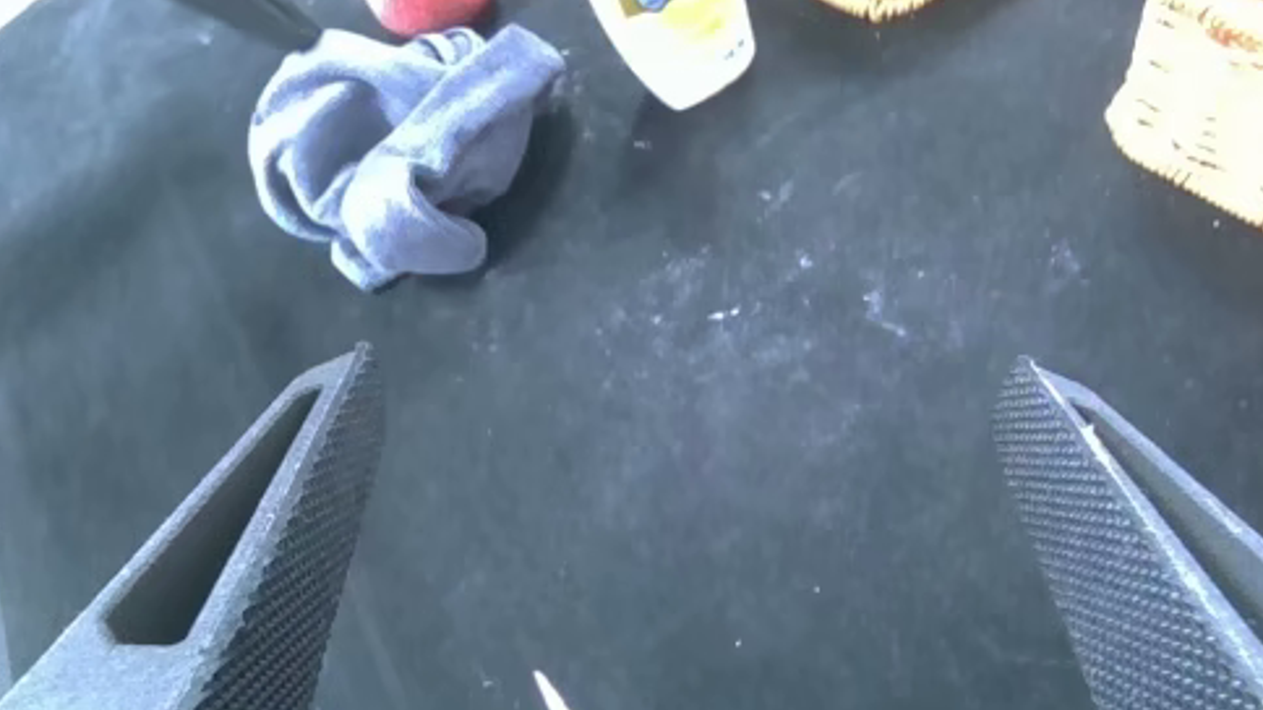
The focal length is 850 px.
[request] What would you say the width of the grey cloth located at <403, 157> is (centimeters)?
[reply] about 11.0 centimeters
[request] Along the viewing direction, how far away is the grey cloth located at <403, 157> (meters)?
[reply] about 0.333 meters
